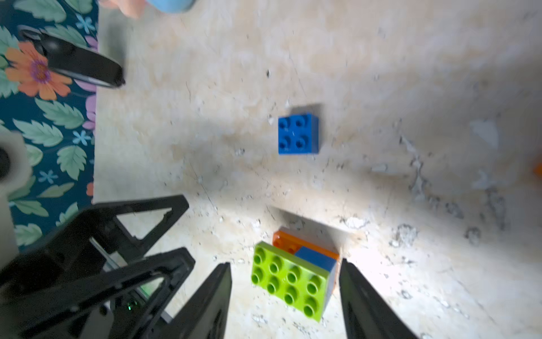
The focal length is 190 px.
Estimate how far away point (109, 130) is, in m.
0.401
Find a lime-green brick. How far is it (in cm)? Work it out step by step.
Position in the image: (292, 279)
Opposite edges: (282, 299), (297, 257)
Size in the image = √((297 - 282)² + (299 - 257)²) = 45 px
Real size ≈ 3.2 cm
Depth = focal length · real size / size in the image = 190 · 3.2 / 45 = 13.5 cm
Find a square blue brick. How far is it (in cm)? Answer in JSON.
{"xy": [298, 127], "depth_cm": 15.5}
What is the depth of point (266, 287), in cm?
14.8
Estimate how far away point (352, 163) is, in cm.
15.6
